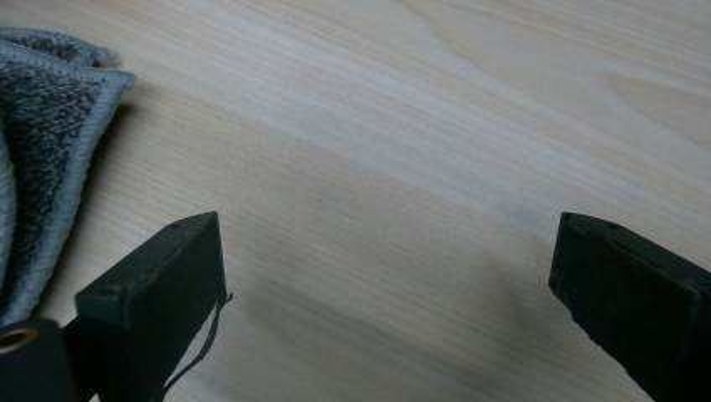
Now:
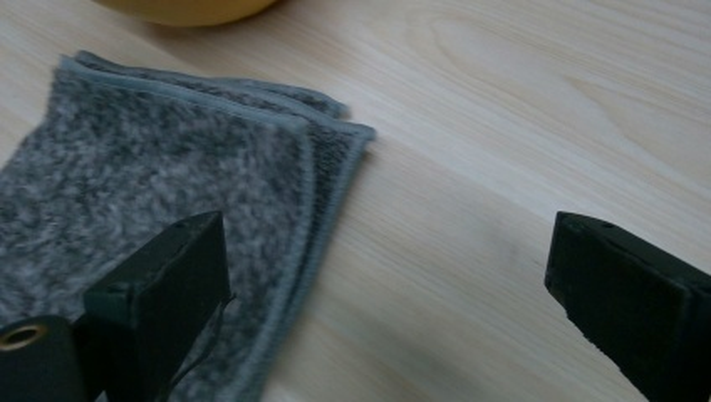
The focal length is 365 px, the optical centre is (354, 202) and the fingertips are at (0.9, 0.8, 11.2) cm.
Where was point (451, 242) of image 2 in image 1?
[243, 204]
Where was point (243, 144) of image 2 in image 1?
out of view
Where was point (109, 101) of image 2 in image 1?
out of view
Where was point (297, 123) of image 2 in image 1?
[13, 73]
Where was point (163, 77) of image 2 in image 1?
out of view
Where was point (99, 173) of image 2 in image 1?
out of view
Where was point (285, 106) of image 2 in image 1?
[1, 52]
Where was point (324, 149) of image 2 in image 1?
[56, 106]
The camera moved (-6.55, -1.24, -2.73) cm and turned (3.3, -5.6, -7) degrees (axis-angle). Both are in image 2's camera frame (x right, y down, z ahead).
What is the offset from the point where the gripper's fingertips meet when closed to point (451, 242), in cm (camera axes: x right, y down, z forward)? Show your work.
Match in image 1: (243, 204)
Lens distortion: small
Without the rotation = (243, 204) rotated by (-3.3, 5.6, 7) degrees = (280, 214)
Shift in x = 280 - 451 = -171 px
Pixels from centre = 280 - 354 = -74 px
Depth = (focal length * move right - pixels from centre * move ahead) / shift = (365 * (-6.55) - (-74) * (-2.73)) / (-171) = (-2390.75 - 202.02) / (-171) = -2592.77 / (-171) = 15.2 cm
Right of the camera = (x - centre x) * depth / focal length = (451 - 354) * 15.2 / 365 = 4.0 cm
Down from the camera = (y - centre y) * depth / focal length = (242 - 202) * 15.2 / 365 = 1.7 cm
Offset = (right, down, depth) - fingertips = (4.0, 1.7, 15.2) - (0.9, 0.8, 11.2) = (3.1, 0.9, 4.0) cm
Would the fingertips close on that exact spot? no
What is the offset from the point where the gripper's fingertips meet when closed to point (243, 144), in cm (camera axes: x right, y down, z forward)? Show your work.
Match in image 1: out of view, so can't triangulate
Depth by eye ~ 15.8 cm
Right of the camera = (x - centre x) * depth / focal length = (243 - 354) * 15.8 / 365 = -4.8 cm
Down from the camera = (y - centre y) * depth / focal length = (144 - 202) * 15.8 / 365 = -2.5 cm
Offset = (right, down, depth) - fingertips = (-4.8, -2.5, 15.8) - (0.9, 0.8, 11.2) = (-5.7, -3.3, 4.6) cm
Would the fingertips close on that exact spot? no
